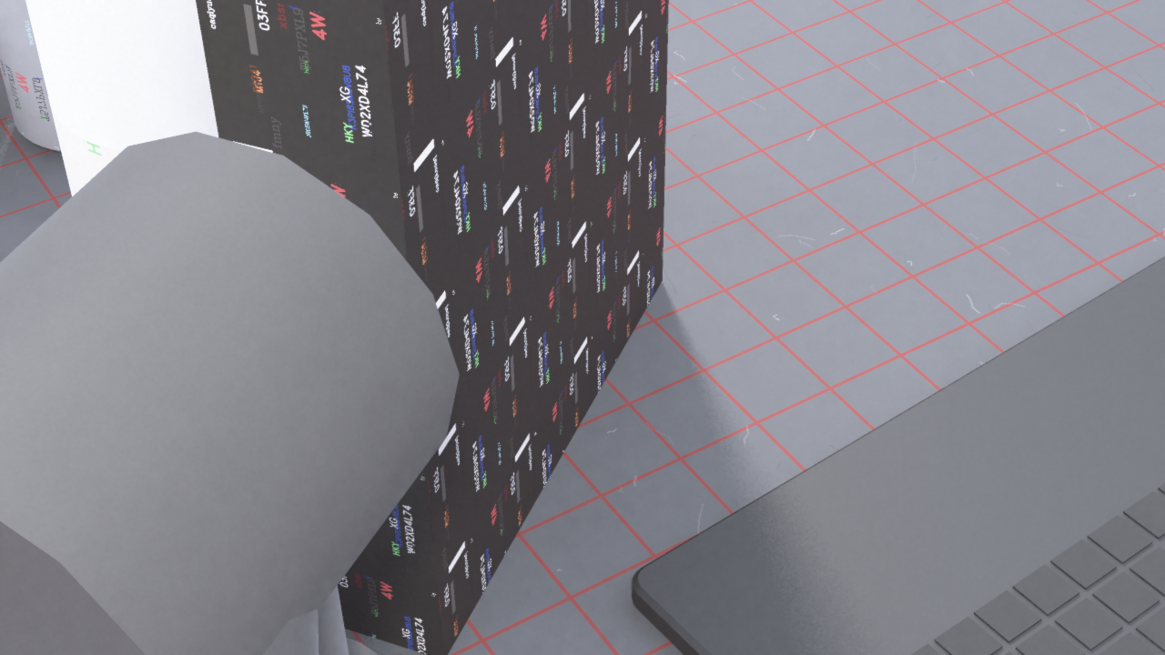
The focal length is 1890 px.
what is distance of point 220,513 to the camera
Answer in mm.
317 millimeters

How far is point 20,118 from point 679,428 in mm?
348 millimeters

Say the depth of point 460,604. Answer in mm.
647 millimeters

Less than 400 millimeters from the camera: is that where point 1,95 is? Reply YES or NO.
NO

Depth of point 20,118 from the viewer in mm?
861 millimeters

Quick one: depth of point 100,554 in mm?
299 millimeters

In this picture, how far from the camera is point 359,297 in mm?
351 millimeters

